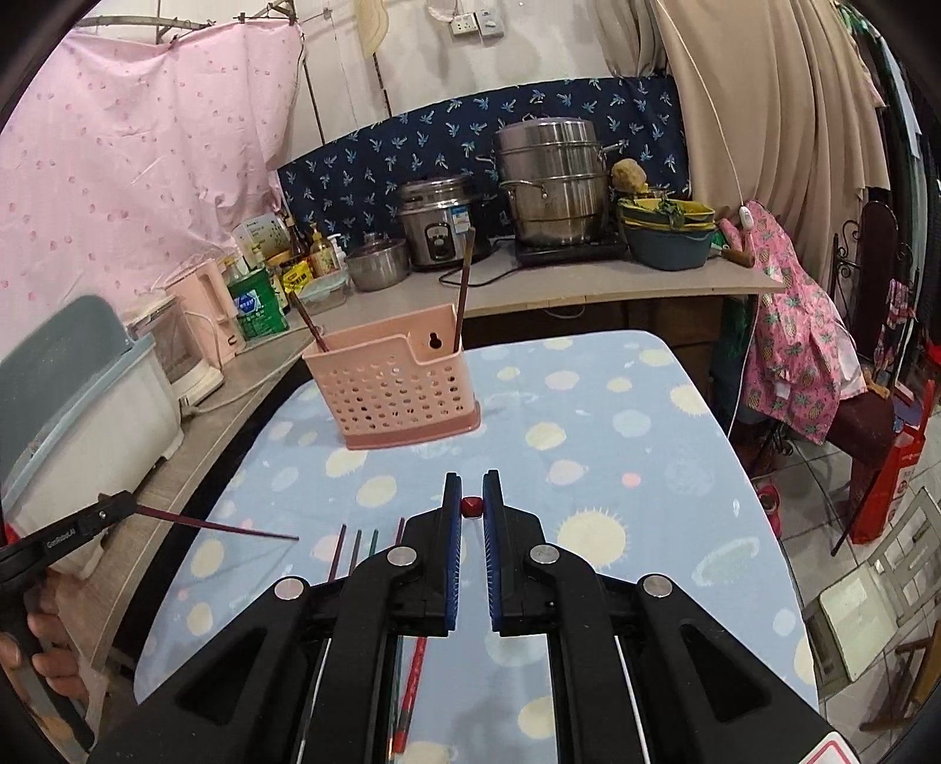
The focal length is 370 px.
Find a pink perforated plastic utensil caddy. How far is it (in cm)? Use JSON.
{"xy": [390, 380], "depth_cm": 40.9}
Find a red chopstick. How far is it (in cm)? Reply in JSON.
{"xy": [413, 680], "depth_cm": 21.5}
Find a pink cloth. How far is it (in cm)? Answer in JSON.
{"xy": [779, 348], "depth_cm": 65.2}
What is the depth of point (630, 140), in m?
0.868
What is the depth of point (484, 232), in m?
0.972
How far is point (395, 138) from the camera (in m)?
0.977
